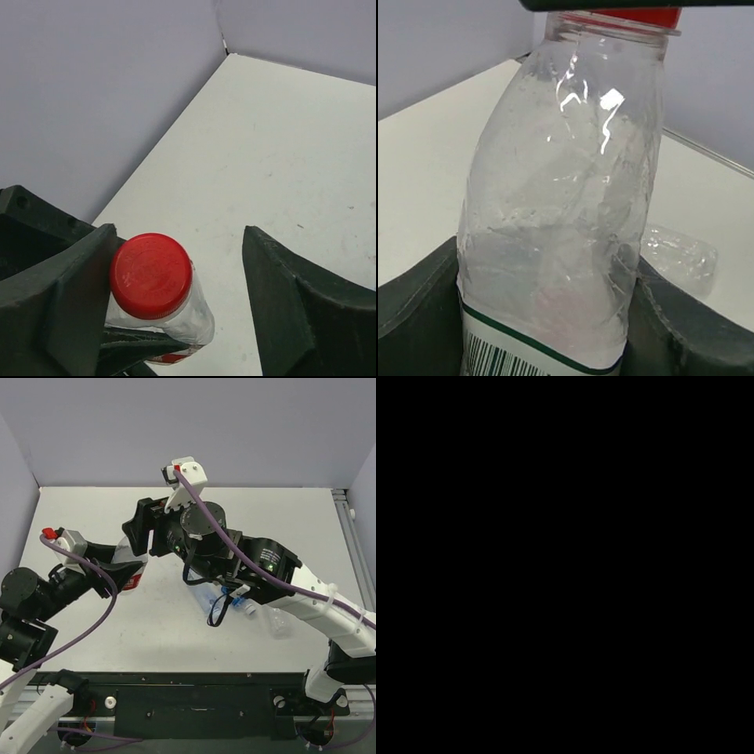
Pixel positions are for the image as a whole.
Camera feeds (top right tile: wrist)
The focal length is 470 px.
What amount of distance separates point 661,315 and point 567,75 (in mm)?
51

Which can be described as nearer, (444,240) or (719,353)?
(719,353)

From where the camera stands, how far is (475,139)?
0.806 metres

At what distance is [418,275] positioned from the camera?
0.106m

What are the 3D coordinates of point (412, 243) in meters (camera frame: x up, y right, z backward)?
(-0.075, -0.206, -0.623)

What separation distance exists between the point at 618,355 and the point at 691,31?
818 millimetres

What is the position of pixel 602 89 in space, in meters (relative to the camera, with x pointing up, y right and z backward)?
(0.020, 0.007, -0.097)

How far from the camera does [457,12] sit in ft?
2.792

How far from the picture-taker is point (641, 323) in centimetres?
9.2

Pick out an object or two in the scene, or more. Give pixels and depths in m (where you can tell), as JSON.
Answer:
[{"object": "crumpled clear bottle", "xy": [679, 255]}, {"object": "red cap", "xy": [625, 17], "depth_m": 0.092}]

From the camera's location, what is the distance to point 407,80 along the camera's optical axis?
834 millimetres

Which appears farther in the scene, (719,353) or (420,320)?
(420,320)

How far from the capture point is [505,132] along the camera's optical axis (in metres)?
0.104

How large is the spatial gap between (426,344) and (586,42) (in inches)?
2.73

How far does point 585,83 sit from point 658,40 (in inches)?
0.67

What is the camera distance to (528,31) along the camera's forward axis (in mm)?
1050

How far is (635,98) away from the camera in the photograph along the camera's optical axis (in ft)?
0.320

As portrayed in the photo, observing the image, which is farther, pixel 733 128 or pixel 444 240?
pixel 733 128
